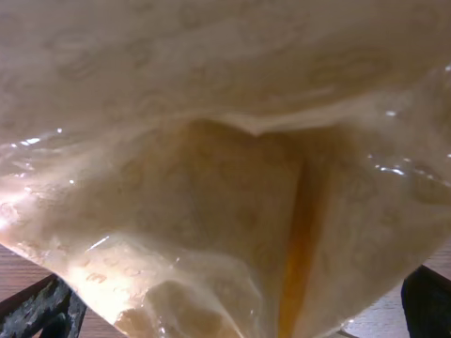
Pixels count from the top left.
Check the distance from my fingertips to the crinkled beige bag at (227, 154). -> 57 millimeters.
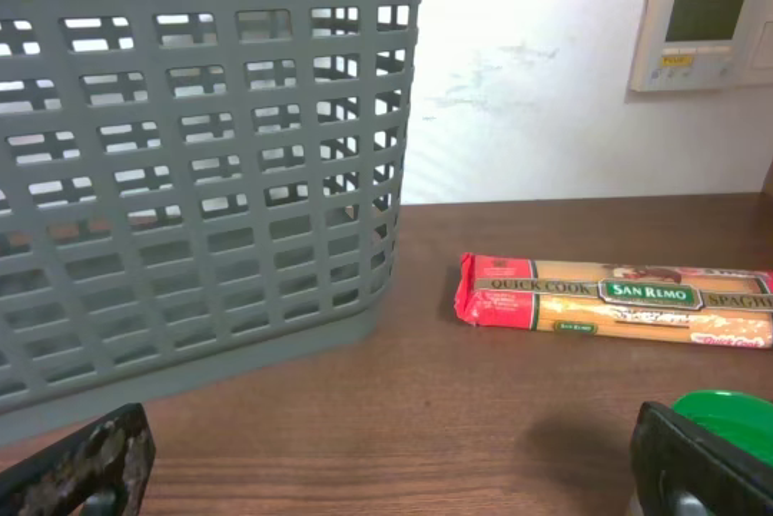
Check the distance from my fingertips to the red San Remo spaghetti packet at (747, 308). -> 384 millimeters.
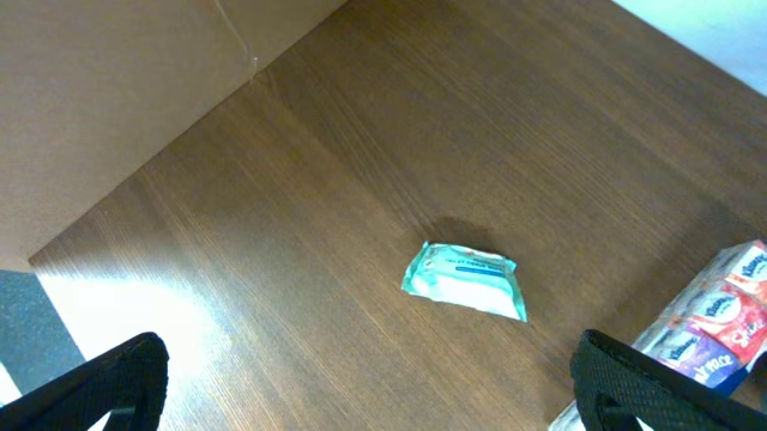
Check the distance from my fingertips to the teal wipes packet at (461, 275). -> 306 millimeters.
